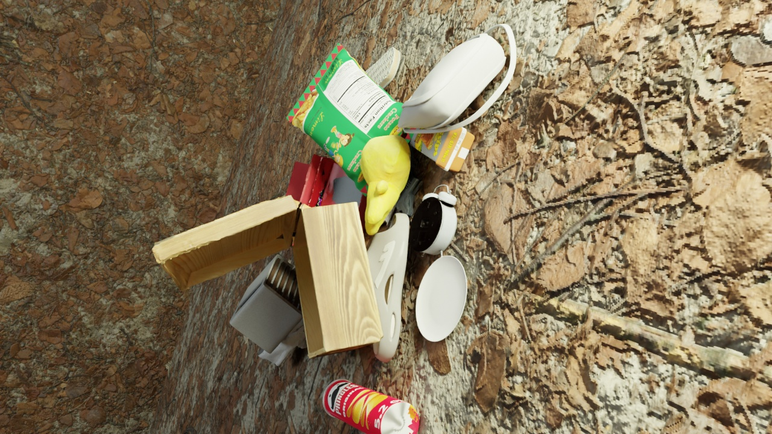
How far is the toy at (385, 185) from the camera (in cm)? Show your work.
Edge pixels: (376, 136), (375, 234)
Actual size ≈ 17.8 cm
Size in pixels = sqrt((376 - 375)^2 + (234 - 136)^2) = 98 px
Focal length ≈ 550 px
Distance = focal length * actual size / size in pixels = 550 * 17.8 / 98 = 99.9 cm
